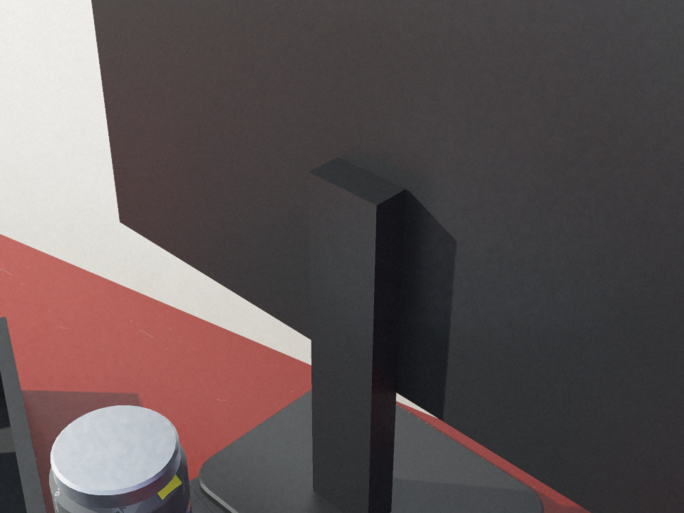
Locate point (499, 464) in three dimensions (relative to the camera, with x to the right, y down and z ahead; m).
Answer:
(0.122, 0.161, 0.851)

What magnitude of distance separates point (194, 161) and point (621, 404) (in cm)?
35.7

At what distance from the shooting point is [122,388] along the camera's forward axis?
36.29 inches

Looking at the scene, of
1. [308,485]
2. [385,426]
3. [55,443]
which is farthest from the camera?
[308,485]

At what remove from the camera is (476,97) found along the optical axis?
577 millimetres

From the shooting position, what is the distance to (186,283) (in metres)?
1.284

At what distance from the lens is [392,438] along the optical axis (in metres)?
0.752

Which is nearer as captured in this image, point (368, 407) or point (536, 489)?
point (368, 407)

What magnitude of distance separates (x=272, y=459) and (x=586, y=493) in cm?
27.6

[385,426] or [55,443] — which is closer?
[55,443]

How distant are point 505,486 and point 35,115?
75.1 centimetres

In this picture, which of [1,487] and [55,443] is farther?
[1,487]

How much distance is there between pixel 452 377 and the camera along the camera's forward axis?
0.685 meters

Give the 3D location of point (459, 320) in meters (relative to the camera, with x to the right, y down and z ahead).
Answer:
(0.070, 0.039, 0.659)

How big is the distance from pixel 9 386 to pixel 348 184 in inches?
12.82

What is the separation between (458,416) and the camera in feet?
2.287

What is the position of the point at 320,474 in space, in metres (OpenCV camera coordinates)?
(-0.015, 0.158, 0.793)

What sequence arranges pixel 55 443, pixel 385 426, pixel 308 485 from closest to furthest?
pixel 55 443
pixel 385 426
pixel 308 485

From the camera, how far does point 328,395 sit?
0.744m

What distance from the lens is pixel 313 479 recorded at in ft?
2.637

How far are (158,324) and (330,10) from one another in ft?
1.470

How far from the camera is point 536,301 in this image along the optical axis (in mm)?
607

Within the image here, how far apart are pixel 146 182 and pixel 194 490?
23.7 centimetres
